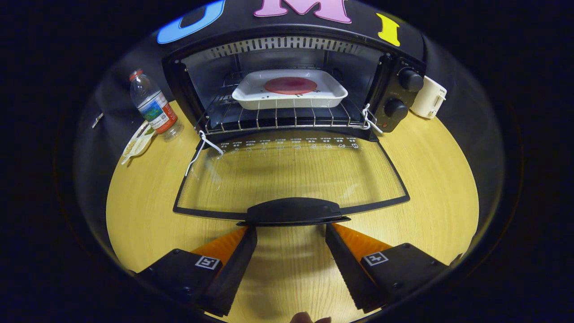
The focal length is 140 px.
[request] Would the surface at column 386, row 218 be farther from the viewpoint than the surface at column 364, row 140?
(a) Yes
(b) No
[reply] b
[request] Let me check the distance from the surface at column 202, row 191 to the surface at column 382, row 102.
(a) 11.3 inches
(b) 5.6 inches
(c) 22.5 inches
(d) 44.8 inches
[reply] a
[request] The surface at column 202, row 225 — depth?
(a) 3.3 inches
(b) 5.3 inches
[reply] b
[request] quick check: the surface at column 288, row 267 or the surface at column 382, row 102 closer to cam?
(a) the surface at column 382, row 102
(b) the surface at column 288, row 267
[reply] b
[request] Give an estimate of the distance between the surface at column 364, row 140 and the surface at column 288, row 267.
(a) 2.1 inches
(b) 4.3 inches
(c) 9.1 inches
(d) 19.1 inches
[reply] c
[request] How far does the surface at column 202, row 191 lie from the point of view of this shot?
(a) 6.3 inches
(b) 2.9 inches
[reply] a
